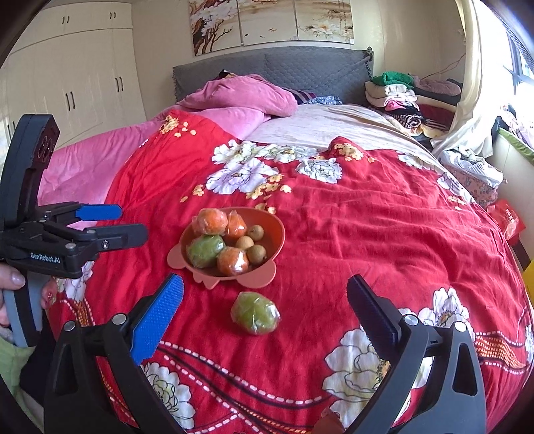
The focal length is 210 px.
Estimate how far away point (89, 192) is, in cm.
34.6
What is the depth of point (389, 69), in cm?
135.9
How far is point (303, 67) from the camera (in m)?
1.547
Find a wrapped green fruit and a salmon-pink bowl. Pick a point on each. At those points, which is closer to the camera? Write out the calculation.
Wrapped green fruit: at (204, 250), depth ~ 25.4 cm
Salmon-pink bowl: at (279, 227), depth ~ 28.2 cm
Compare the depths: 25.4 < 28.2
Closer to the camera: wrapped green fruit
